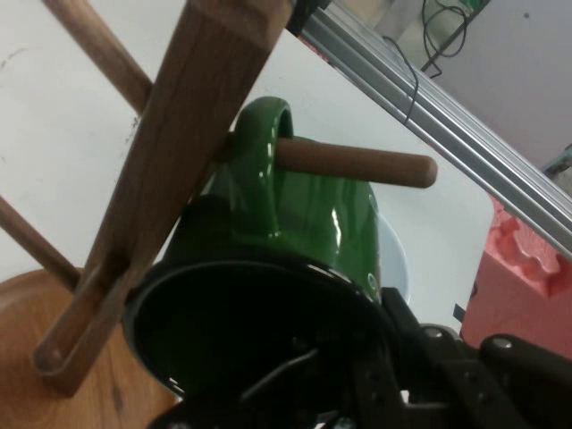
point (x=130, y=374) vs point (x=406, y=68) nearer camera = point (x=130, y=374)
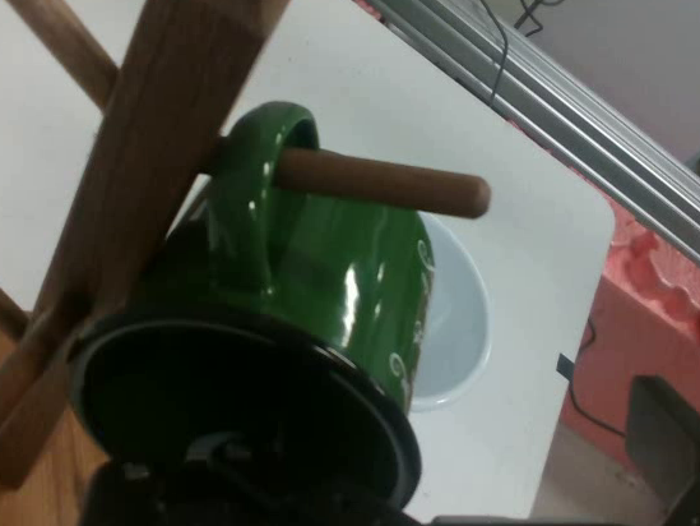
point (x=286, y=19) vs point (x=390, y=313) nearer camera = point (x=390, y=313)
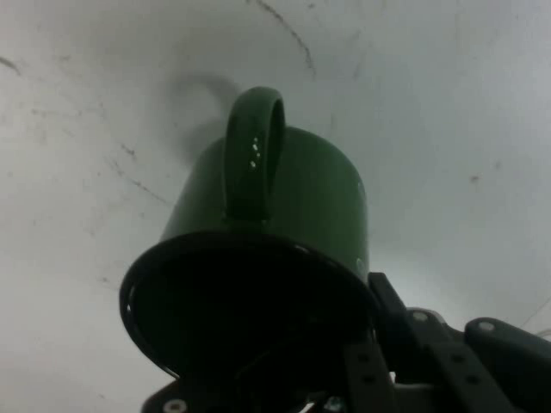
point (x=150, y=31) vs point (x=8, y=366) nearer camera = point (x=150, y=31)
